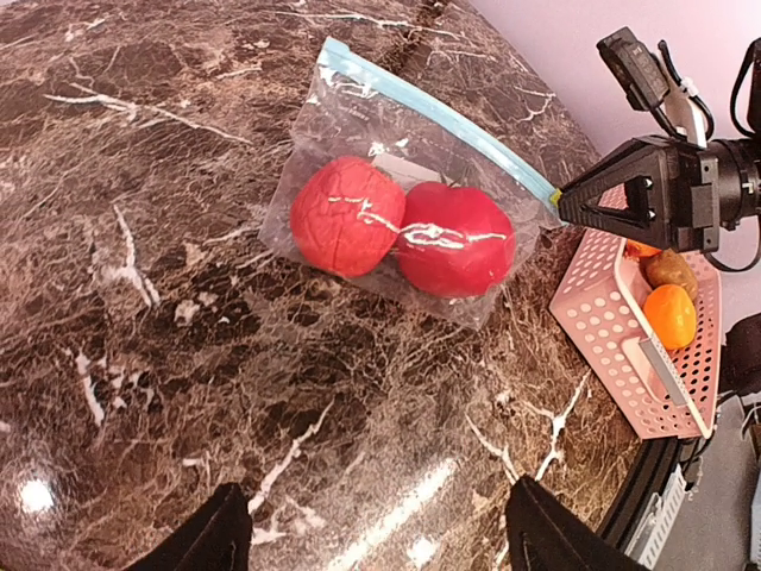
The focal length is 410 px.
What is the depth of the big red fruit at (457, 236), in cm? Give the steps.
Real size ≈ 6.8 cm
Endpoints: (447, 297), (466, 187)
Size in the image = √((466 - 447)² + (297 - 187)²) = 112 px
Distance = focal length · real size / size in the image = 410 · 6.8 / 112 = 24.9 cm
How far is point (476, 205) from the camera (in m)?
0.233
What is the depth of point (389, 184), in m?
0.224
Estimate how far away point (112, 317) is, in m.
0.192
